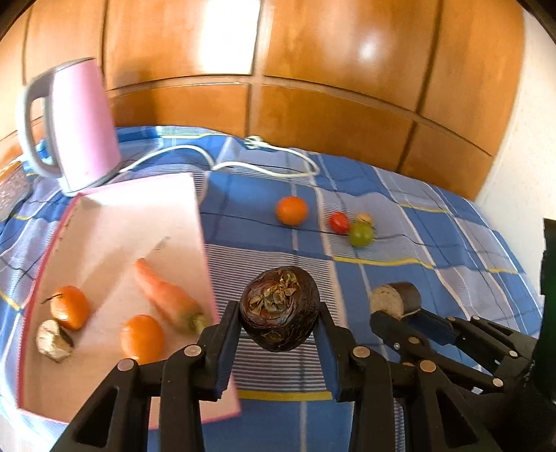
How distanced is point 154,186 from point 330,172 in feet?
1.04

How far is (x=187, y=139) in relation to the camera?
448mm

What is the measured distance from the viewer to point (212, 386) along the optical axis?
0.191 feet

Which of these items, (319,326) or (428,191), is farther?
(428,191)

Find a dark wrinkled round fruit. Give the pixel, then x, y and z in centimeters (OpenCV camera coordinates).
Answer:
[280, 308], at (0.1, 3.6, 9.6)

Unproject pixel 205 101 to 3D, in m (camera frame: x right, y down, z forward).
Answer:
(-0.153, -0.272, 0.423)

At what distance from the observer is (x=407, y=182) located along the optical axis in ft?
1.55

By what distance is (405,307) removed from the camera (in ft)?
0.44

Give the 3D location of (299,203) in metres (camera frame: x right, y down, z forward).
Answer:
(0.027, -0.028, 0.280)

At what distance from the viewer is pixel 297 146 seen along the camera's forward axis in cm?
49.8

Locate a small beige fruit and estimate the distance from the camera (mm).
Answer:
[365, 219], 295 mm

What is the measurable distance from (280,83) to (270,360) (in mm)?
478

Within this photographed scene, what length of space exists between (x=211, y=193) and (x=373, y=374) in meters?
0.30

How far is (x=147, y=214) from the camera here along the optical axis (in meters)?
0.26

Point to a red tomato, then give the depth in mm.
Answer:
(339, 221), 285 mm

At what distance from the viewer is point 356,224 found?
272mm

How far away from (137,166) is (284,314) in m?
0.40

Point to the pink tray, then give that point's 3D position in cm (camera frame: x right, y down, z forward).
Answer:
(129,226), at (-18.1, -0.3, 23.7)

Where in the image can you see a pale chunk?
(53, 341)

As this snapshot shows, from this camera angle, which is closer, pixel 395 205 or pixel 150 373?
pixel 150 373

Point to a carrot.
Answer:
(166,297)

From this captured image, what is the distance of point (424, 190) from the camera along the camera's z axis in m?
0.46

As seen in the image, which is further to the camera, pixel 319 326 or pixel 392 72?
pixel 392 72
